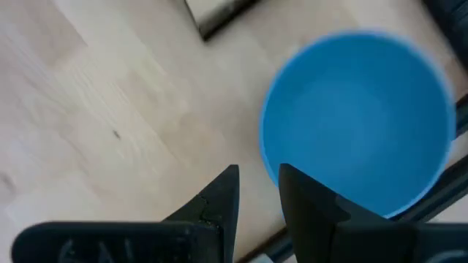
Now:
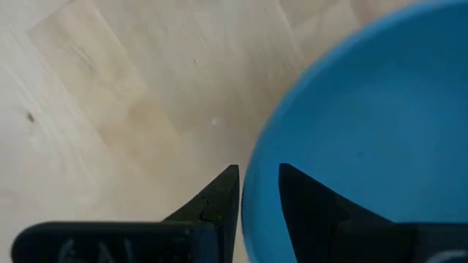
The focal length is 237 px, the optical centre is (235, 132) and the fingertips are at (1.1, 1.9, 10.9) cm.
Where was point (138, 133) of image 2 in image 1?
[185, 136]
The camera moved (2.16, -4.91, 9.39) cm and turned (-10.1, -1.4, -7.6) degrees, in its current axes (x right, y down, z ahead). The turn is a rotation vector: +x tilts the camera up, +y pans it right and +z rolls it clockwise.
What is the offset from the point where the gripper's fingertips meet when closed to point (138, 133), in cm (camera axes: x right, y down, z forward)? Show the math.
Same point in image 1: (185, 136)
Lens distortion: small
Without the rotation = (185, 136) rotated by (10.1, 1.4, 7.6) degrees = (193, 88)
Shift in x = 193 - 138 = 55 px
Pixels from centre = 193 - 235 = -42 px
Depth = (focal length * move right - pixels from centre * move ahead) / shift = (237 * 2.16 - (-42) * 9.39) / 55 = (511.92 - (-394.38)) / 55 = 906.3 / 55 = 16.5 cm
Right of the camera = (x - centre x) * depth / focal length = (138 - 235) * 16.5 / 237 = -6.8 cm
Down from the camera = (y - centre y) * depth / focal length = (133 - 132) * 16.5 / 237 = 0.1 cm
Offset = (right, down, depth) - fingertips = (-6.8, 0.1, 16.5) - (1.1, 1.9, 10.9) = (-7.9, -1.8, 5.6) cm
Between the fingers? no
